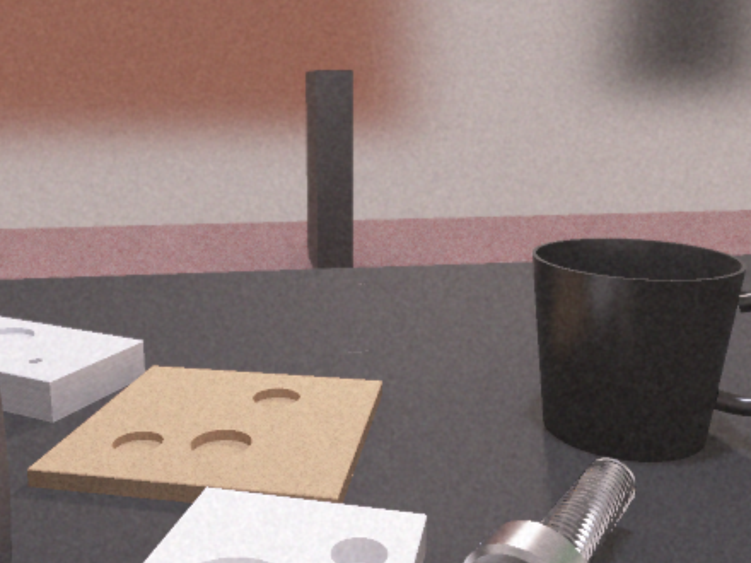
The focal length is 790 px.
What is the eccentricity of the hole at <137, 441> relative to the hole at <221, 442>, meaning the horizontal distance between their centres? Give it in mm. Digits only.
38
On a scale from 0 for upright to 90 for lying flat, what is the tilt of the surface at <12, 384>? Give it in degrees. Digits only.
1
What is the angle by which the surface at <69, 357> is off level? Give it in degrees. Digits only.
0
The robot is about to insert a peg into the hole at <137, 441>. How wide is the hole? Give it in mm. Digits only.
23
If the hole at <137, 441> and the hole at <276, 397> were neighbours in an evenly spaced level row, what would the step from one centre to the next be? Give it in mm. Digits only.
79
